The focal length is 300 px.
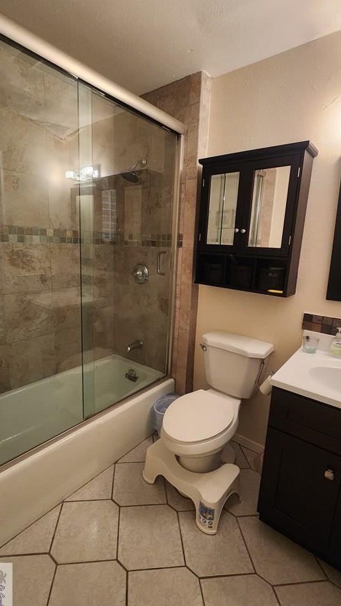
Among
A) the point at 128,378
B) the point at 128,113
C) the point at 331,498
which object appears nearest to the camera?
the point at 331,498

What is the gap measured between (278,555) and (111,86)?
236cm

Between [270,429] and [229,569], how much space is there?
1.96ft

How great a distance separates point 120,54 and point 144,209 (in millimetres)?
866

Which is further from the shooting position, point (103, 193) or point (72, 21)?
point (103, 193)

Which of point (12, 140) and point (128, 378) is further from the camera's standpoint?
point (128, 378)

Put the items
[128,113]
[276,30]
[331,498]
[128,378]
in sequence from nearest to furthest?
[331,498], [276,30], [128,113], [128,378]

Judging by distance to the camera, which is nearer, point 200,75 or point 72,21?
point 72,21

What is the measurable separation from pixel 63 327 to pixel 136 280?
2.09 feet

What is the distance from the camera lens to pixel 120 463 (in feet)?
5.96

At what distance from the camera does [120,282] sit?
2270 mm

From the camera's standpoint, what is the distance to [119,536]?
138 cm

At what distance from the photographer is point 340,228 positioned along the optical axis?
1534mm

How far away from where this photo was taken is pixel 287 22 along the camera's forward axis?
144cm

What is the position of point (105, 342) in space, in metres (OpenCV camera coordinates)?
(-0.48, 0.30, 2.24)

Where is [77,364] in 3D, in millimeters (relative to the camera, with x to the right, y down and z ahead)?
(-660, 437, 2142)

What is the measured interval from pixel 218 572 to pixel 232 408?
673mm

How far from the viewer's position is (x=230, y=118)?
1.88 m

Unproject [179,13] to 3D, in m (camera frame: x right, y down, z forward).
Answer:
(0.04, -1.34, 1.43)

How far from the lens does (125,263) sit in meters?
2.25

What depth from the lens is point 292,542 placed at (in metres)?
1.41

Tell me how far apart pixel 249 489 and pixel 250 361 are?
71cm

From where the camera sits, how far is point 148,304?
89.7 inches
